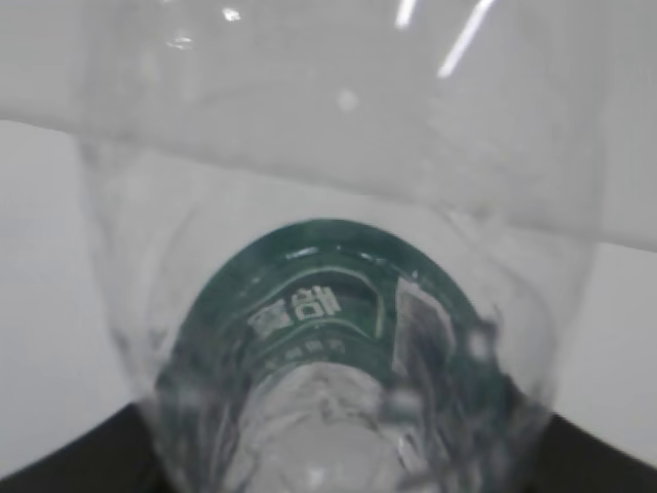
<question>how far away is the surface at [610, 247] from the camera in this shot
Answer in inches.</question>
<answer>approx. 18.3 inches</answer>
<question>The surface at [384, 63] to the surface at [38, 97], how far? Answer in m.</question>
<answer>approx. 0.339 metres</answer>
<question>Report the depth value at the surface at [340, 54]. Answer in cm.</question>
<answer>approx. 40.5 centimetres</answer>
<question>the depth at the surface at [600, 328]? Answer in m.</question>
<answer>approx. 0.372 metres</answer>
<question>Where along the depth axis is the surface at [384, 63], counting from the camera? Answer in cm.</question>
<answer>approx. 40.6 centimetres</answer>
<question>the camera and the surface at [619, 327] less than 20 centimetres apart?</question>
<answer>nope</answer>
